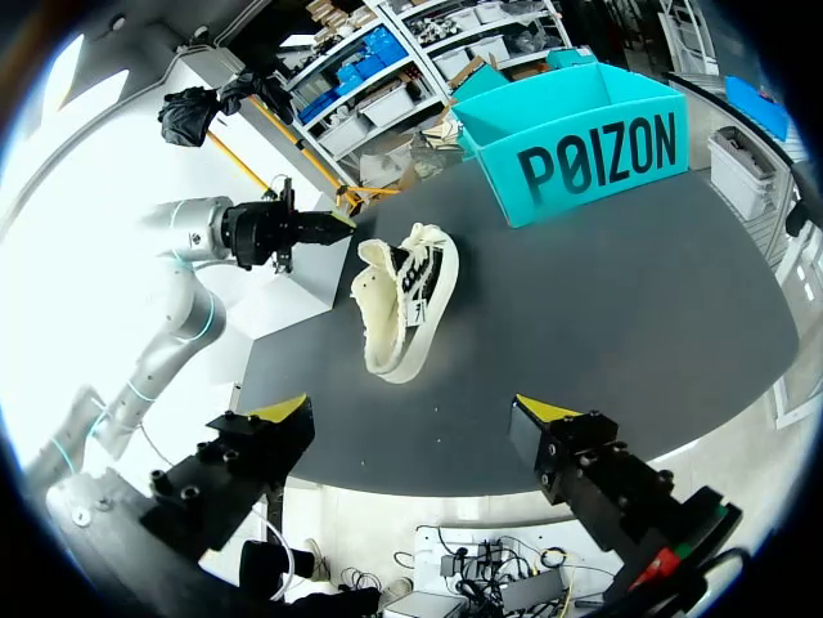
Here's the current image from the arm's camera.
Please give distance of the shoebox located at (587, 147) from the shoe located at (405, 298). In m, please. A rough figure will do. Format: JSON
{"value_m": 0.34}

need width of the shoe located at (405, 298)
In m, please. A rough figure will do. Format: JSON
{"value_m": 0.14}

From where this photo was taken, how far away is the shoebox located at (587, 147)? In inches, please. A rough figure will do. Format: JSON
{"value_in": 11}

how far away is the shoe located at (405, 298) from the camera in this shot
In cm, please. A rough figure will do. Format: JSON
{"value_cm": 34}

